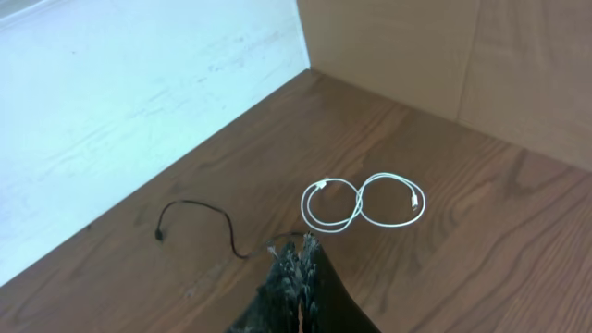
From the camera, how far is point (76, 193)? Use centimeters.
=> It's 58.2 centimeters away.
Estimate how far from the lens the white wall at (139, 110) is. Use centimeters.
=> The camera is 58.7 centimeters from the white wall at (139, 110).
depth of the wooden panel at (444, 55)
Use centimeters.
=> It's 48.8 centimeters away.
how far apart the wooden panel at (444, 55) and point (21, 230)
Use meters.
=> Around 0.810 meters.
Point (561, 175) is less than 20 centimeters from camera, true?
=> nope
